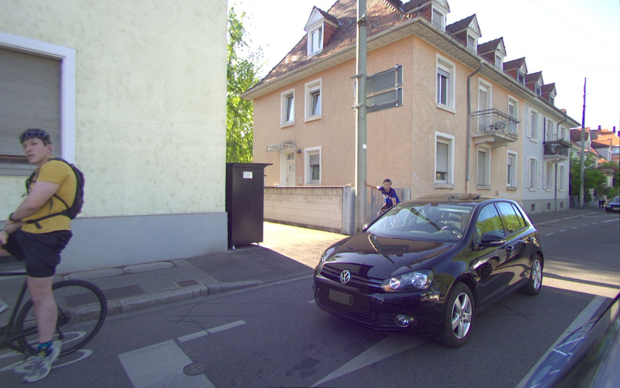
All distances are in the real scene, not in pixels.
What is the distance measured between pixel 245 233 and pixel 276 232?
2528 millimetres

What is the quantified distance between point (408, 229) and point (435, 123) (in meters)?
9.19

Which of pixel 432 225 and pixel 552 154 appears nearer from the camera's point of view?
pixel 432 225

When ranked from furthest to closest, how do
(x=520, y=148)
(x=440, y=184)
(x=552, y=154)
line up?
(x=552, y=154), (x=520, y=148), (x=440, y=184)

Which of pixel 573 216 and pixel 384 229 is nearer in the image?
pixel 384 229

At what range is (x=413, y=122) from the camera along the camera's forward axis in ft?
39.8

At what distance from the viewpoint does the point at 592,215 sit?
21.7m

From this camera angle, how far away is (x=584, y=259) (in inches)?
287

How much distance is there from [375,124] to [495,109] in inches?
232

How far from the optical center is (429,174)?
12.9 metres

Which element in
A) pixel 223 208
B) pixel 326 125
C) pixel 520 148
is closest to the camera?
pixel 223 208

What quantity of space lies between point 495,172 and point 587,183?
21.8 meters

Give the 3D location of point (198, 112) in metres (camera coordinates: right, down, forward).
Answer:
(-2.29, -1.61, 6.83)

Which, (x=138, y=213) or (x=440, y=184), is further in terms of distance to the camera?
(x=440, y=184)

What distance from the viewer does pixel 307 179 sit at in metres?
16.9

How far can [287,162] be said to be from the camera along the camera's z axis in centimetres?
1861

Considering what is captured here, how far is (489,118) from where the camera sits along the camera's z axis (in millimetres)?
17005

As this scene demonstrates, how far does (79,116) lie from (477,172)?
52.6 feet

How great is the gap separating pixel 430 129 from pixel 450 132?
4.86 ft

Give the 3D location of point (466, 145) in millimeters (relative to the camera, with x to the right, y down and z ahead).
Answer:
(7492, -1996, 14982)

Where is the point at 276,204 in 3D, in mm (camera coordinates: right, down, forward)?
(-1169, 559, 12964)

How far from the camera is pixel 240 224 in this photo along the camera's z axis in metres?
7.49

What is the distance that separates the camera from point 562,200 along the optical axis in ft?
86.0
